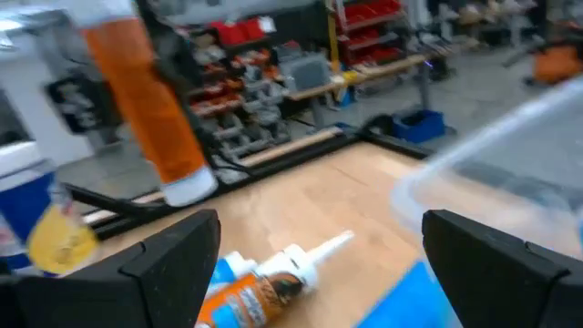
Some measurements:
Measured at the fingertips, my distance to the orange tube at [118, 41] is 22.3 centimeters.
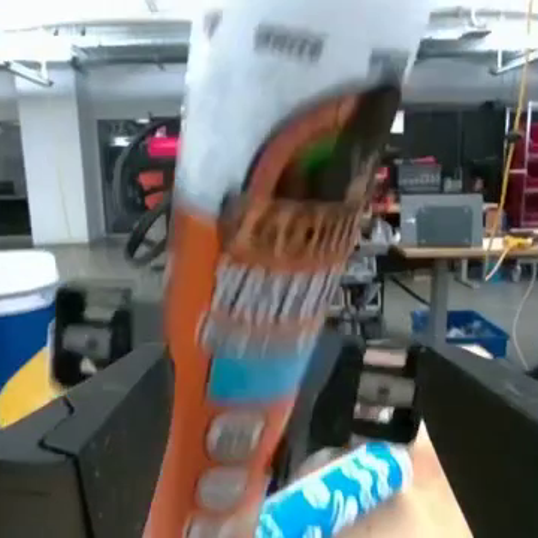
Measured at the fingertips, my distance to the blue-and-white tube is 31.6 centimeters.
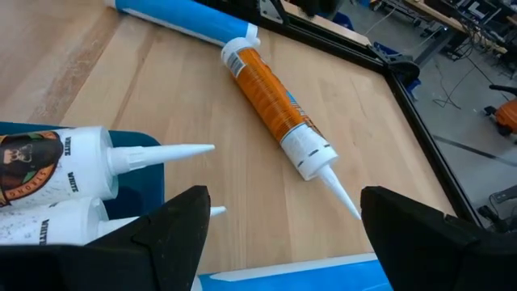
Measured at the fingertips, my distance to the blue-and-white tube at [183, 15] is 34.4 centimeters.
